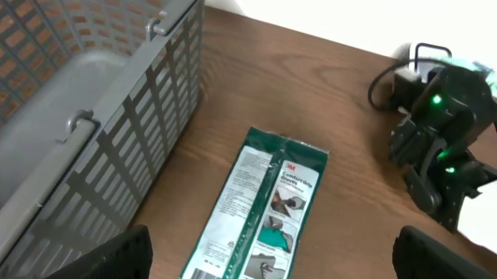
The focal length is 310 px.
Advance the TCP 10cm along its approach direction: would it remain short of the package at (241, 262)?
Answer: yes
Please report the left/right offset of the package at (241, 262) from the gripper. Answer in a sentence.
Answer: Lining my fingers up with the package at (241, 262) takes a sideways move of 4.0cm left.
